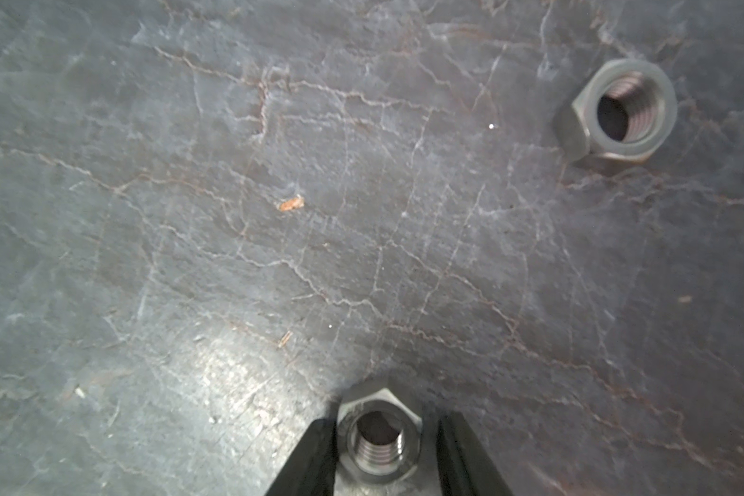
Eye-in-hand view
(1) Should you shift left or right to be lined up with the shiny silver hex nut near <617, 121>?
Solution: The shiny silver hex nut near <617, 121> lies to the gripper's right.
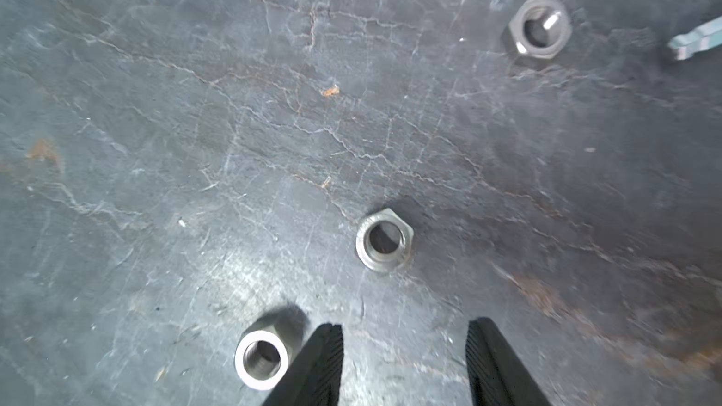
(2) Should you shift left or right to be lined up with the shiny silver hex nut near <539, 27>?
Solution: The shiny silver hex nut near <539, 27> lies to the gripper's right.
